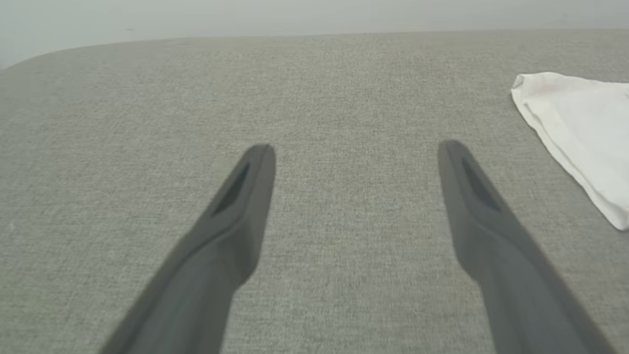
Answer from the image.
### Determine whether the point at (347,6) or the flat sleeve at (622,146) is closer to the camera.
the flat sleeve at (622,146)

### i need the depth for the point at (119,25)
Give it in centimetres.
64.1 cm

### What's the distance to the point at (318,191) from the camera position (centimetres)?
23.0 cm

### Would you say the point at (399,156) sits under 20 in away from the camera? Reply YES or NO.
YES

